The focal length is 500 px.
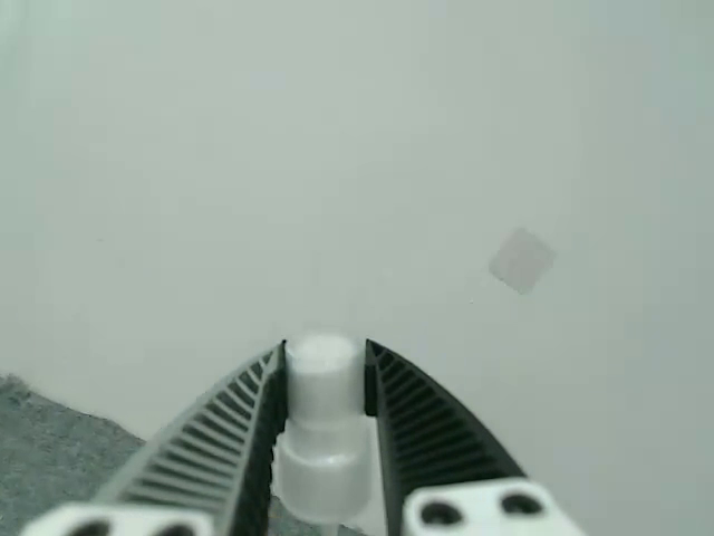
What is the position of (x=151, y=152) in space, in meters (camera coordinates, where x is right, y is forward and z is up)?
(-0.162, 0.401, 0.096)

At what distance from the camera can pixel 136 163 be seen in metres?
0.402

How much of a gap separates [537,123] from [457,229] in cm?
10.8

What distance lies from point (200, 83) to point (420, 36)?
0.577ft

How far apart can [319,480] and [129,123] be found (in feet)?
1.171

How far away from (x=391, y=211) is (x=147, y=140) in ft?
0.667

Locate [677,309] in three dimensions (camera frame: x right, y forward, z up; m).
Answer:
(0.299, 0.469, -0.034)

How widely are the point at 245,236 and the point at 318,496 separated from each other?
1.036 ft

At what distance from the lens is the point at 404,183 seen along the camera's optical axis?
0.424m

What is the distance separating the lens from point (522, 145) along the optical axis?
1.391 ft

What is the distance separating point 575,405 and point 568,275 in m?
0.131

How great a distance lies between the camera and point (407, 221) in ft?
1.415

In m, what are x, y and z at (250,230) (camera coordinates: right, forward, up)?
(-0.088, 0.422, 0.036)

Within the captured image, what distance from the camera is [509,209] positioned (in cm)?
43.5

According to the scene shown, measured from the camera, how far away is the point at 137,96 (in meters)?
0.392

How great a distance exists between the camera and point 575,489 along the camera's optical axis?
0.508 m

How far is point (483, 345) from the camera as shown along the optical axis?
1.520 feet

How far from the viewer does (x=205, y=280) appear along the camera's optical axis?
16.84 inches
